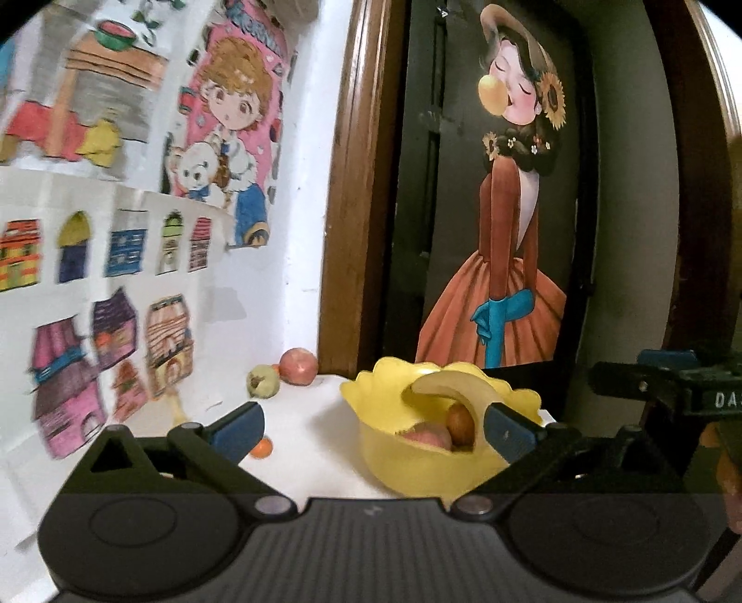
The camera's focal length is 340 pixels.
Determine whether the red apple or the white tabletop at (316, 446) is closer to the camera. Return JSON. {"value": "white tabletop"}
Determine whether the yellow bowl or the green fruit is closer to the camera. Return JSON. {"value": "yellow bowl"}
Tell me if the green fruit would slide into a 3cm opening without touching the sides. Return JSON. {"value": false}
